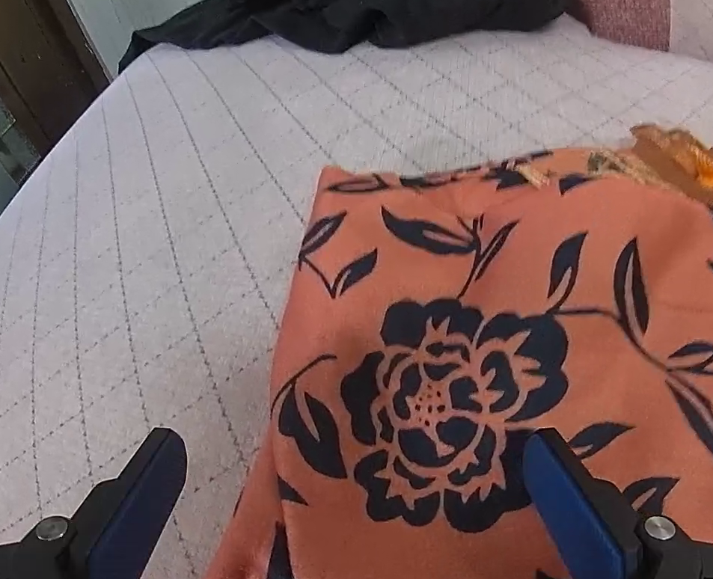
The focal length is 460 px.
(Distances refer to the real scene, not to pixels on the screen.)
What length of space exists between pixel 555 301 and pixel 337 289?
0.231ft

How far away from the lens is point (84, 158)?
0.348m

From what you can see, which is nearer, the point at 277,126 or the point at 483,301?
the point at 483,301

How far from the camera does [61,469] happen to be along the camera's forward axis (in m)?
0.164

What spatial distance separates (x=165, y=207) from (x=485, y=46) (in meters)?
0.260

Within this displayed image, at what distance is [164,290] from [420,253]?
0.436 feet

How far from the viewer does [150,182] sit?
290mm

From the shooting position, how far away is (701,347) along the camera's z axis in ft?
0.379

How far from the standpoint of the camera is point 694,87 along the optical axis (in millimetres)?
261

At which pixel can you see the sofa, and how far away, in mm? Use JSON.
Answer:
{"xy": [203, 211], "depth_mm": 254}

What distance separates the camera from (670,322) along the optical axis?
124 millimetres

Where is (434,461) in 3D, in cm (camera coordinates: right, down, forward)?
(2.3, 5.0, 12.7)

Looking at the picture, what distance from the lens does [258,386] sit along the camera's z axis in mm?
174

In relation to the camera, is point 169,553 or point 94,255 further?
point 94,255

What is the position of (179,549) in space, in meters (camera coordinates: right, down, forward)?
(-0.063, 0.092, 0.136)

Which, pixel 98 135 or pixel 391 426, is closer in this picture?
pixel 391 426

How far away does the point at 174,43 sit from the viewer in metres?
0.430

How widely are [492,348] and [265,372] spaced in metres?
0.090

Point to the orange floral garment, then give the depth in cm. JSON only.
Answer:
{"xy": [614, 360], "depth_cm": 12.2}
